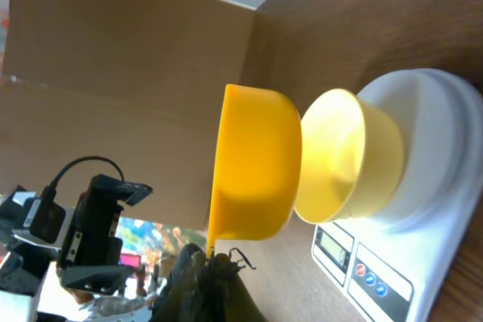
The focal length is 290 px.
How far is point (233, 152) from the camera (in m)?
0.095
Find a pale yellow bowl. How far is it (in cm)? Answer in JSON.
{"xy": [345, 168], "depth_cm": 28.7}
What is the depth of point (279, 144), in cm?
9.8
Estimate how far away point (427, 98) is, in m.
0.214
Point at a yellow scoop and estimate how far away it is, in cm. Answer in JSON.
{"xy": [258, 151], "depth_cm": 9.6}
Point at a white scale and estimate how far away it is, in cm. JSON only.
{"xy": [383, 254], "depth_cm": 24.5}
